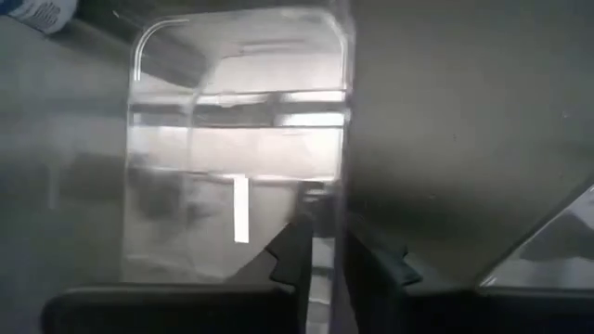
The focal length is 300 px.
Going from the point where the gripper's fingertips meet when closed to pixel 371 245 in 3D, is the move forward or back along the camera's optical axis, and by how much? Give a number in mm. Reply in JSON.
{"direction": "back", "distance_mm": 32}

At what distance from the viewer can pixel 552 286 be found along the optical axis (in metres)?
0.16

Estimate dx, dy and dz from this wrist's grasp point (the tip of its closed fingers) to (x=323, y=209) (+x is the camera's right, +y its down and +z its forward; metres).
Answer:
(0.004, 0.006, 0.071)

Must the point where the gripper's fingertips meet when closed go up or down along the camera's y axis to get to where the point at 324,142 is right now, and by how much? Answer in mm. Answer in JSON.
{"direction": "up", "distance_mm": 34}

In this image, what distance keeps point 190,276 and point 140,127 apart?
0.11 metres

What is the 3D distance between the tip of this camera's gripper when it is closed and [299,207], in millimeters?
75

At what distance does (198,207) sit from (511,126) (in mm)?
192

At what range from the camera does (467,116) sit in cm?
16.7

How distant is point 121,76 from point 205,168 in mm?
92

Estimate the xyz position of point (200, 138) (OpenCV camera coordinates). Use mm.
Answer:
(-64, -20, 196)

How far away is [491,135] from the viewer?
16.4 centimetres

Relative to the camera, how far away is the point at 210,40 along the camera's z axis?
0.634ft

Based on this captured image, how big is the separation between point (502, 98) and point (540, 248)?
8.4 cm

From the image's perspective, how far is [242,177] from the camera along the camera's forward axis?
191 mm

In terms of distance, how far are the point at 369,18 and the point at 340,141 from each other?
7.5 cm

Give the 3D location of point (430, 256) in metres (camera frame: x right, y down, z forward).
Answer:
(0.076, 0.050, 0.172)

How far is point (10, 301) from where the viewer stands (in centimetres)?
23.2

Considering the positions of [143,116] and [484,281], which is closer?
[484,281]

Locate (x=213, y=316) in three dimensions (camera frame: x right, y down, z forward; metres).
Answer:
(-0.010, 0.017, 0.035)

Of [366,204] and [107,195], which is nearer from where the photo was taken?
[366,204]

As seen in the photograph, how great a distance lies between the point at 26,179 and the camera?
0.745 ft

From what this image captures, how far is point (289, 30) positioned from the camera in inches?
7.19

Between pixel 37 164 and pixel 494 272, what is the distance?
31.8 cm

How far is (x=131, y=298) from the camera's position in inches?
1.34
